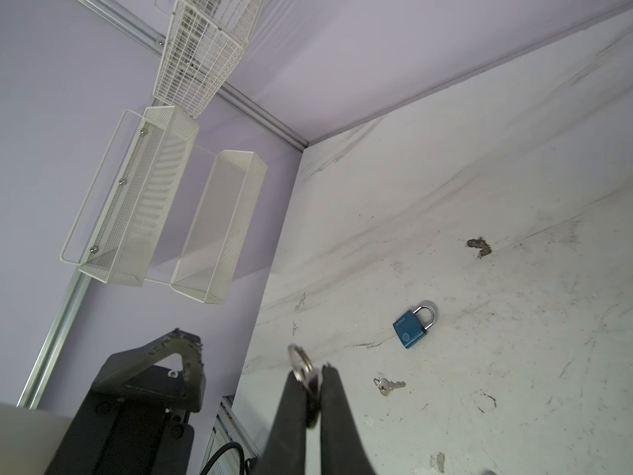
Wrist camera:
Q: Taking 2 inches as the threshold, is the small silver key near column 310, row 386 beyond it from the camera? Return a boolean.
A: true
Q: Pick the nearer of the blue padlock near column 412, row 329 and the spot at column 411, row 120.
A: The blue padlock near column 412, row 329 is closer to the camera.
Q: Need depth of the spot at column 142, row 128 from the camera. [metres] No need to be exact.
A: Looks like 0.57 metres.
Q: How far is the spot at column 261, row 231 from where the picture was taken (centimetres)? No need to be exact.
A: Estimated at 77 centimetres.
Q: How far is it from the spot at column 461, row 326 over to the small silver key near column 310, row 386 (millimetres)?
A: Looks like 323 millimetres.
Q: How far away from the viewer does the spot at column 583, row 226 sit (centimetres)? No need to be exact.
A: Somewhere near 28 centimetres.
